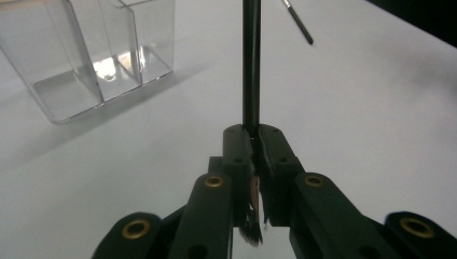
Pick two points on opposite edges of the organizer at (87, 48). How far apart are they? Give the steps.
Physical size ≈ 13.2 cm
Opposite edges: (10, 61), (172, 61)
Apparent size = 172 − 10 = 162 px
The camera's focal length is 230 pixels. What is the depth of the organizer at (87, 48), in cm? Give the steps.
Depth = focal length × physical size ÷ apparent size = 230 × 13.2 ÷ 162 = 18.7 cm
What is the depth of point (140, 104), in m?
0.229
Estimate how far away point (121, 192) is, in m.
0.177
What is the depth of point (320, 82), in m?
0.308
